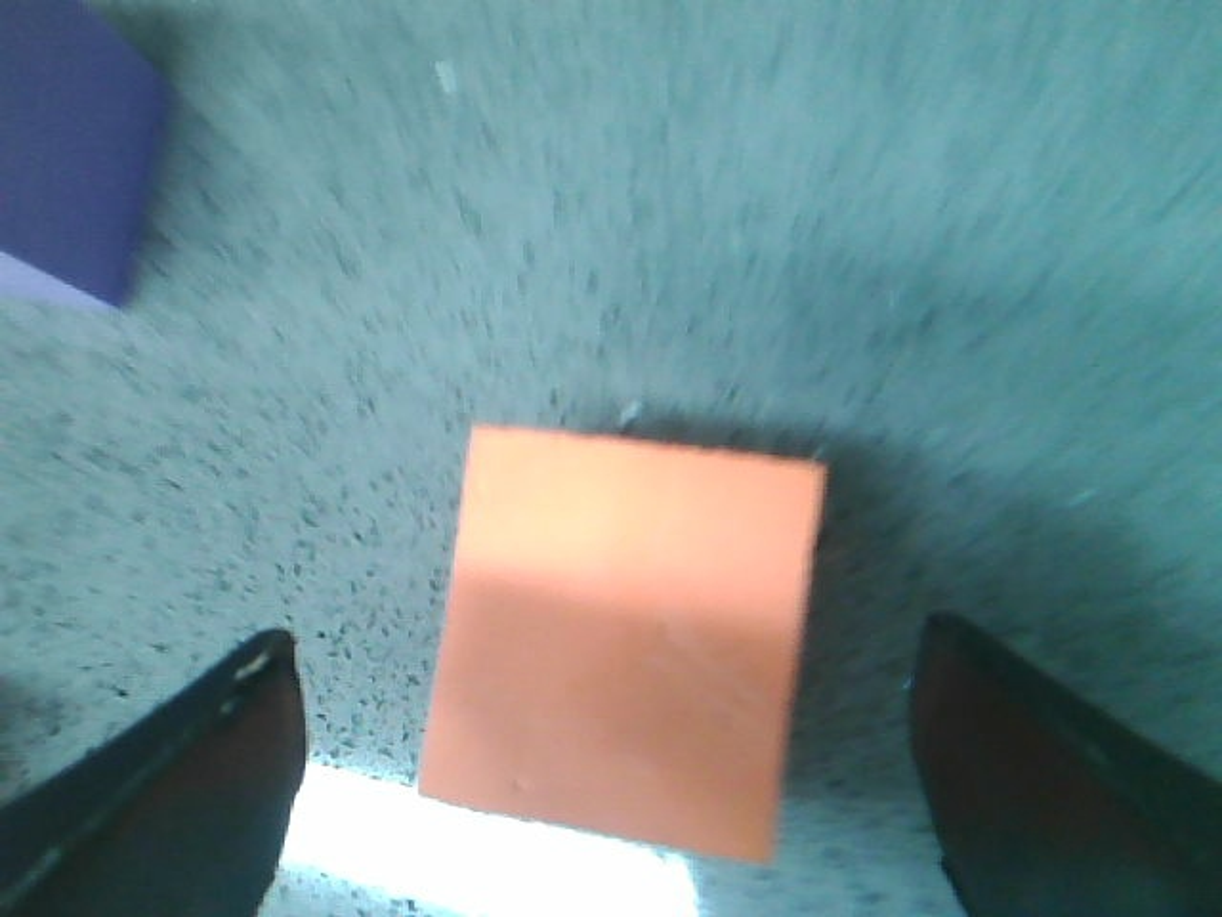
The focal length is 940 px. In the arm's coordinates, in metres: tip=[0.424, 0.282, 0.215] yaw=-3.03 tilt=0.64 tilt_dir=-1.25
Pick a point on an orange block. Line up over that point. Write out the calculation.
Orange block: at (617, 667)
Going straight down, the gripper lands at: (663, 692)
Offset right in the picture ≈ -0.007 m
Offset up in the picture ≈ 0.004 m
Picture right, in the arm's axes = (cos(yaw), sin(yaw)) = (cos(-3.03), sin(-3.03)) = (-0.994, -0.111)
Picture up, in the arm's axes = (-sin(yaw), cos(yaw)) = (0.111, -0.994)
Move = offset right × picture right + offset up × picture up = -0.007 × (-0.994, -0.111) + 0.004 × (0.111, -0.994) = (0.007, -0.003) m
Target = tip + move = (0.424, 0.282) + (0.007, -0.003) = (0.431, 0.279) m
Distance to move = √(0.007² + (-0.003)²) = 0.008 m
Lined up before the move (within 0.02 m)? 0.008 < 0.02, so yes
